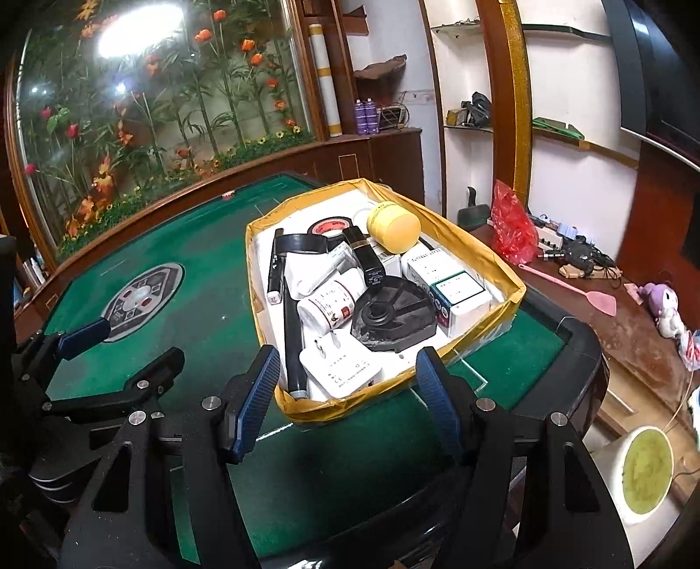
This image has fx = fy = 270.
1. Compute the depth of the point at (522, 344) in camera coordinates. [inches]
7.0 in.
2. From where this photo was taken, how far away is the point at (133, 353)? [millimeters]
240 mm.
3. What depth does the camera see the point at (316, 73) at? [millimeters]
1152 mm.
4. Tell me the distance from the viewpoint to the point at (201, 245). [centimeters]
44.1 cm.
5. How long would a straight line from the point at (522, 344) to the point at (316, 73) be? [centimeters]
159.7 cm.
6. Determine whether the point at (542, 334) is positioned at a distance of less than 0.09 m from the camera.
Nope.
